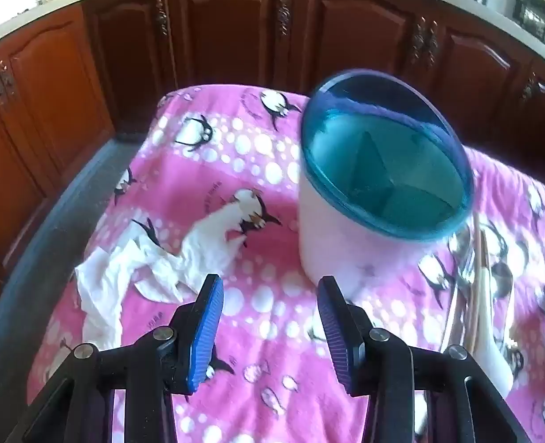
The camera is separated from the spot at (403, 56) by 639 mm.
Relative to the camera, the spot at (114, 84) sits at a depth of 894 mm.
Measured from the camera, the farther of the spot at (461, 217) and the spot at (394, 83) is the spot at (394, 83).
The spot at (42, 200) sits 762 mm from the camera.
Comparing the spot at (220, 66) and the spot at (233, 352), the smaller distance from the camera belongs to the spot at (233, 352).
